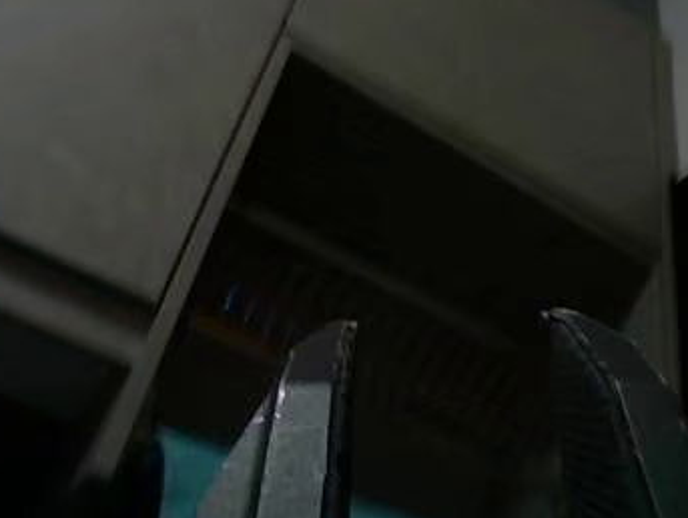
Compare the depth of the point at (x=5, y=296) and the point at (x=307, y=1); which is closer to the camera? the point at (x=5, y=296)
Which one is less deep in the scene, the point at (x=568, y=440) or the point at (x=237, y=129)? the point at (x=568, y=440)
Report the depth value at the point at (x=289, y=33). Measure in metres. approx. 0.880 m
